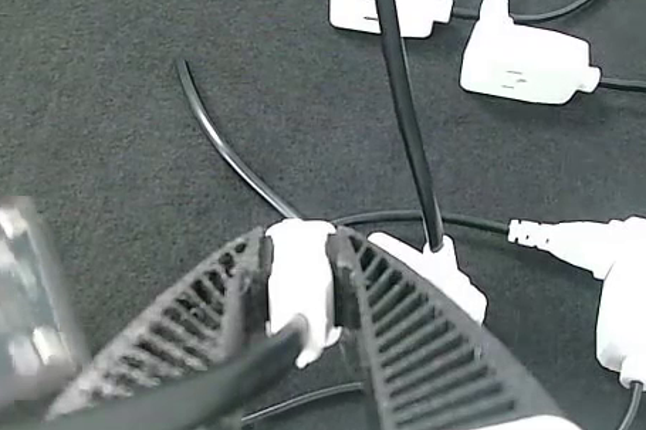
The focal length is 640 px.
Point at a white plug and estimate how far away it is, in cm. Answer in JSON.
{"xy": [300, 295], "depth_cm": 11.8}
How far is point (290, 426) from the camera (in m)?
0.209
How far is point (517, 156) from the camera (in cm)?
26.1
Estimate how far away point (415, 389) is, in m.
0.092
